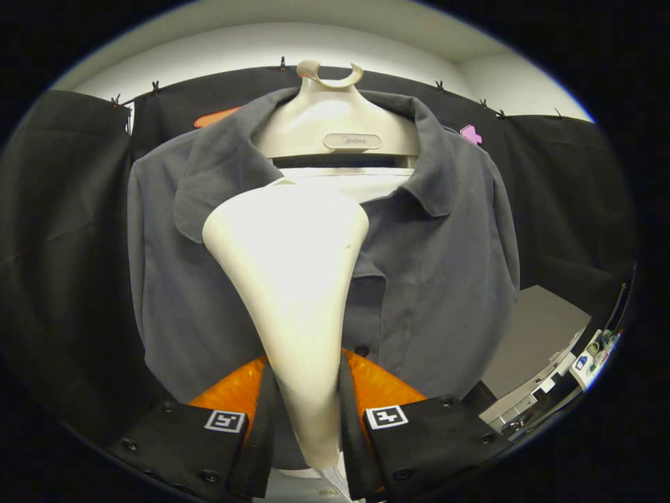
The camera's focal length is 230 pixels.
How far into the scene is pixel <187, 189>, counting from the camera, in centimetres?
14 cm or so.
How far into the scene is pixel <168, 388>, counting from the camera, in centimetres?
15 cm or so.
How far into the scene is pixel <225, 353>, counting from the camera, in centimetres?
17 cm or so.
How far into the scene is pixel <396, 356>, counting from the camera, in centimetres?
22 cm or so.
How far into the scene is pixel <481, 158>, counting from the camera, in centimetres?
23 cm or so.
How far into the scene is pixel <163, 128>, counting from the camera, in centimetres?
59 cm or so.
